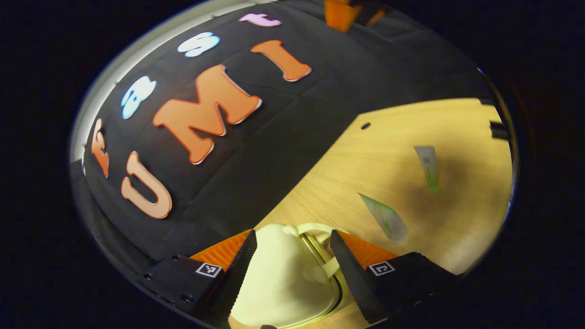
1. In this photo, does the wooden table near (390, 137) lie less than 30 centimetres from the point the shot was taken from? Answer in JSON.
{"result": false}
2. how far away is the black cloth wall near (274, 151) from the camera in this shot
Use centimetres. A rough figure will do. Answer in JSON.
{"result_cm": 65}
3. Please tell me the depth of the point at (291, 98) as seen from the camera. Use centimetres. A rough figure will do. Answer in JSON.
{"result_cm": 64}
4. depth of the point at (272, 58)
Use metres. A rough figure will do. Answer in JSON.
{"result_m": 0.56}
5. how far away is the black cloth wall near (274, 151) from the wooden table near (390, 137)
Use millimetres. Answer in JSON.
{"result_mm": 499}
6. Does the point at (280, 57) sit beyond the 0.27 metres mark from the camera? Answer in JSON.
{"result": true}
